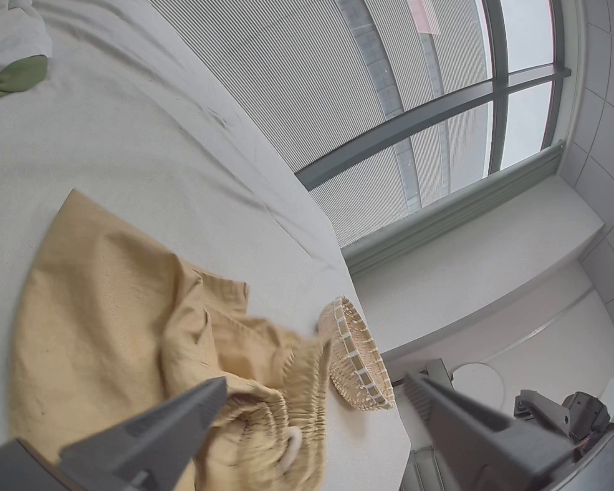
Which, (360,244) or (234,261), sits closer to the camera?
(234,261)

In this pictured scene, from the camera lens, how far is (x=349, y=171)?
4.333 feet

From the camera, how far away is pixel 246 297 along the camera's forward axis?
0.858 ft

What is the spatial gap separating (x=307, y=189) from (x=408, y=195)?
827 millimetres

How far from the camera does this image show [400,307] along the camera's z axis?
169.6 centimetres

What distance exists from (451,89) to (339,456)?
1.852m

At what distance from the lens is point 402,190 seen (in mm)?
1527

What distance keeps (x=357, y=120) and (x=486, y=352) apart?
2.421m

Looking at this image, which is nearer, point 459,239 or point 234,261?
point 234,261

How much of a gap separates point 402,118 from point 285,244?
120.5 centimetres

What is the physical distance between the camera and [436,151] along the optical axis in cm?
134.0

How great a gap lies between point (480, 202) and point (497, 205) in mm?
307

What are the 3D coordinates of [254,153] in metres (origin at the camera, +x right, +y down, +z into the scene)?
(-0.168, -0.298, 0.663)

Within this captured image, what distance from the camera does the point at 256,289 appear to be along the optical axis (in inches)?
12.57

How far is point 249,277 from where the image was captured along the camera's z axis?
12.57 inches

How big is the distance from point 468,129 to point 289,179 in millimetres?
1390

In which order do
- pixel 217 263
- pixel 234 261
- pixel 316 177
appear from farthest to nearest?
pixel 316 177, pixel 234 261, pixel 217 263

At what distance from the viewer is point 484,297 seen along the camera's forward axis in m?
1.436

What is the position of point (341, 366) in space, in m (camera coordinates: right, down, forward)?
(0.058, 0.202, 0.324)

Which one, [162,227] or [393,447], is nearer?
[162,227]

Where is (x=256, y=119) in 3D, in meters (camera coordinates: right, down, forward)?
(-0.263, -0.666, 1.042)

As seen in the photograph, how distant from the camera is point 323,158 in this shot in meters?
1.314

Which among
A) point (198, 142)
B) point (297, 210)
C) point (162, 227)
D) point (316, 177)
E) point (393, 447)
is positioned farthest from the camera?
point (316, 177)
